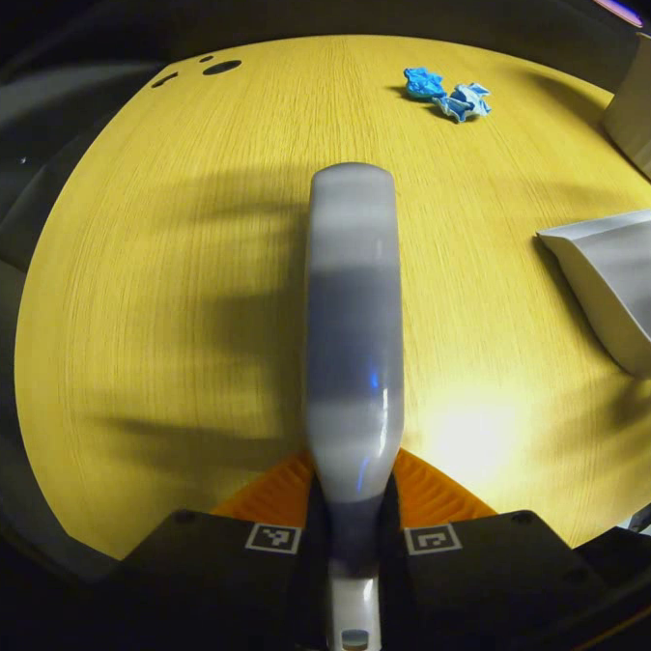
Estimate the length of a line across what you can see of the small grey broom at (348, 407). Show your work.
Actual size: about 3.3 cm
Edge pixels: (305, 407), (403, 407)
Size in pixels = 403 - 305 = 98 px
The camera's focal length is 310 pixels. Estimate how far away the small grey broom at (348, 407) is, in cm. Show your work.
Depth = focal length * actual size / size in pixels = 310 * 3.3 / 98 = 10.4 cm
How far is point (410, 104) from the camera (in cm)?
21.8
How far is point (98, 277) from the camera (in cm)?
15.8
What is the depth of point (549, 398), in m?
0.14
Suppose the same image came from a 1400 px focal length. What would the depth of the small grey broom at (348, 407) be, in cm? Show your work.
Depth = focal length * actual size / size in pixels = 1400 * 3.3 / 98 = 47.1 cm
